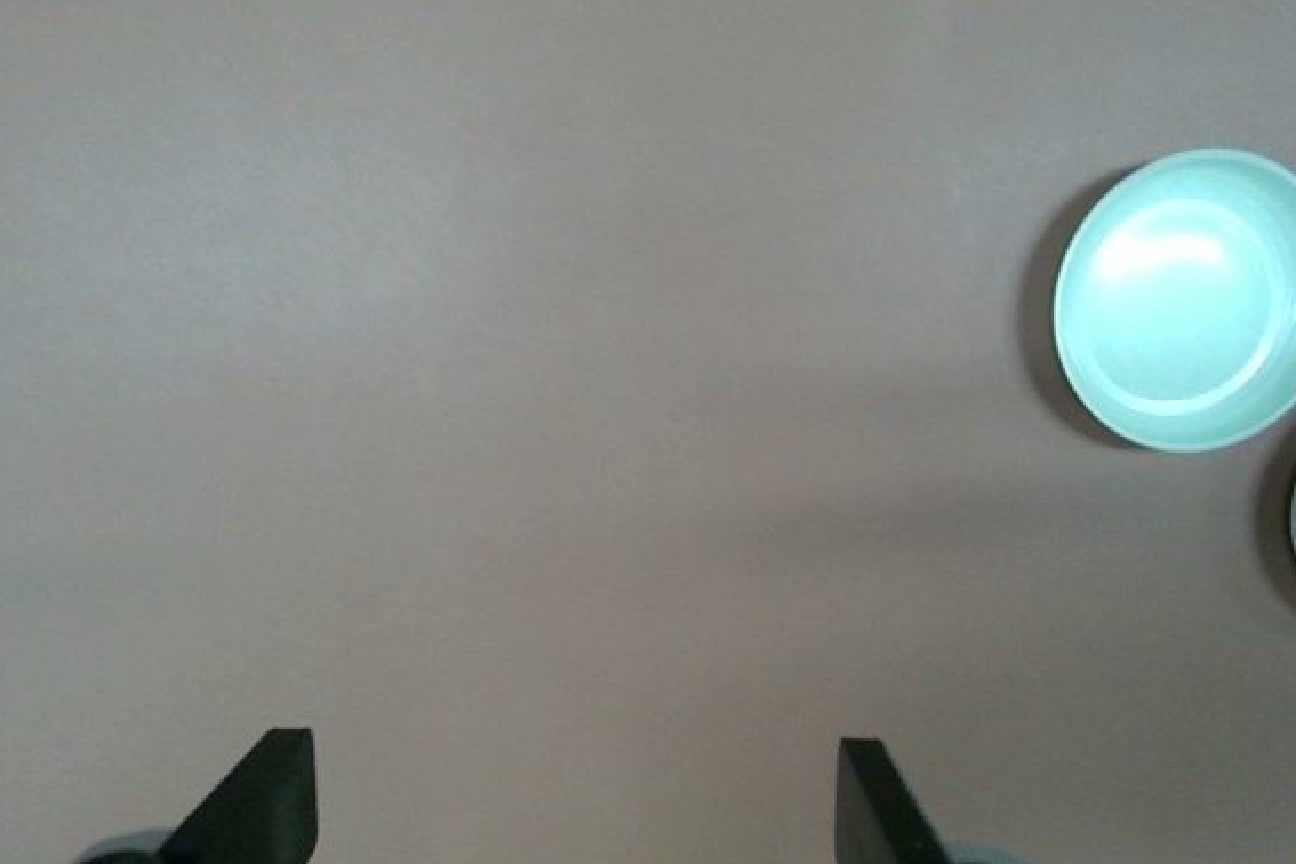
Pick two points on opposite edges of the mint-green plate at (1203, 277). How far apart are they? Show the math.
Real span ≈ 20.0 cm
Edges: (1200, 152), (1200, 449)
Apparent span = 449 - 152 = 297 px
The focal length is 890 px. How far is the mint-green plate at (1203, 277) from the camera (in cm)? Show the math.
Distance = focal length · real span / apparent span = 890 · 20.0 / 297 = 59.9 cm
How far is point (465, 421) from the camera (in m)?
0.61
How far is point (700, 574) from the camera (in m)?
0.64
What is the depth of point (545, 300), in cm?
60.2
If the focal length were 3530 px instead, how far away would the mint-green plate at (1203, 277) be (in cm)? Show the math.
Distance = focal length · real span / apparent span = 3530 · 20.0 / 297 = 237.7 cm
